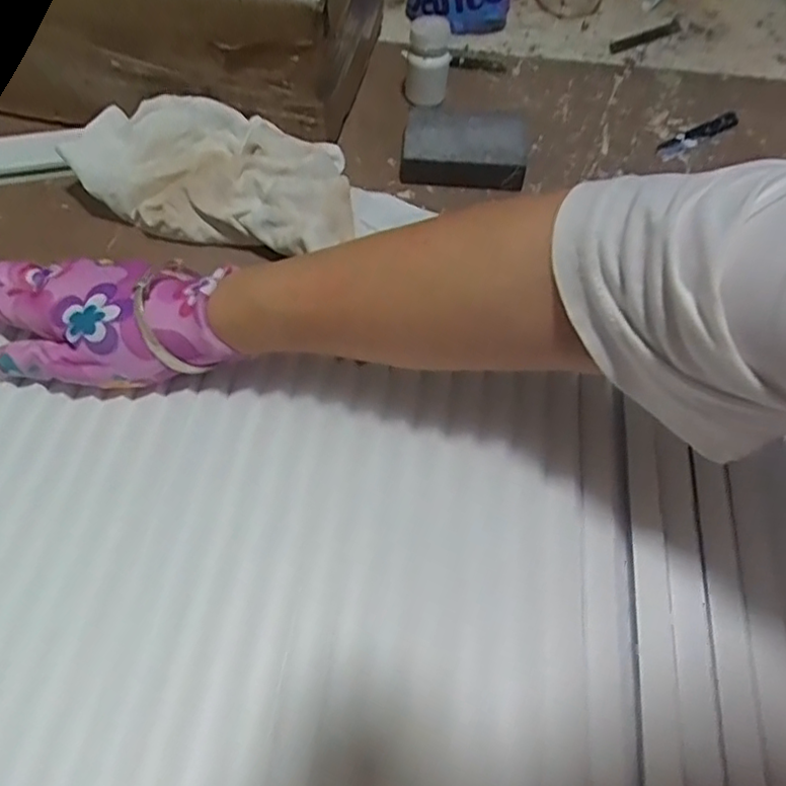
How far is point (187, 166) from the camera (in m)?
0.466
